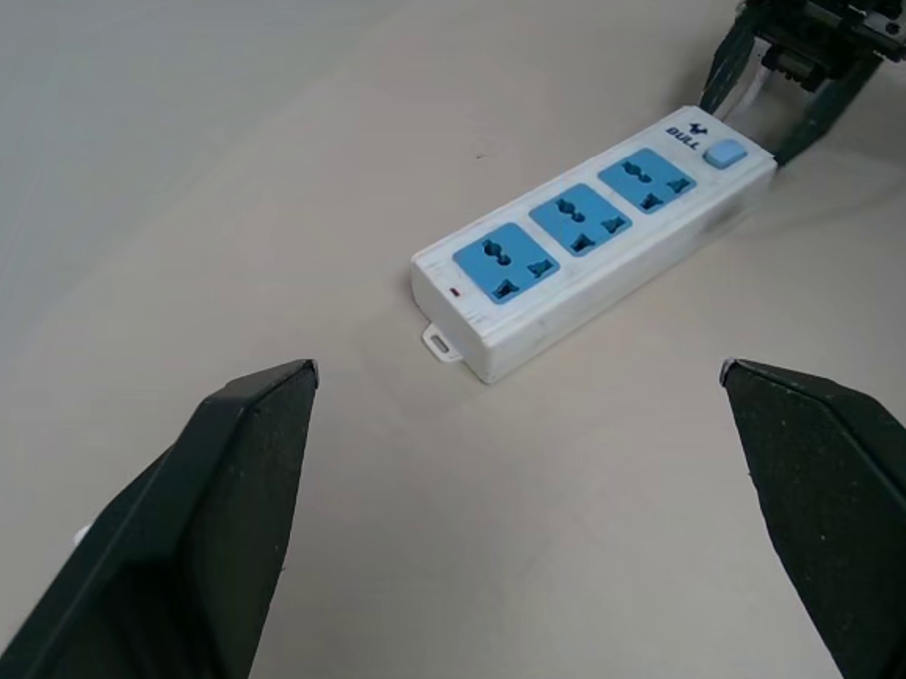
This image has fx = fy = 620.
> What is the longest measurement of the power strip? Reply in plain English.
Judging from the image, the power strip is about 17.6 cm long.
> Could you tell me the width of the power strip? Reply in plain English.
The width across the power strip works out to 5.9 cm.
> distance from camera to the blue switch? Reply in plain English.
The camera depth at the blue switch is 27.7 cm.
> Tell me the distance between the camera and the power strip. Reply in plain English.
The camera depth at the power strip is 24.8 cm.
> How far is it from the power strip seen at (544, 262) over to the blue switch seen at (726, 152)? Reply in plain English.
The real-world distance between the power strip seen at (544, 262) and the blue switch seen at (726, 152) is approximately 10.5 cm.
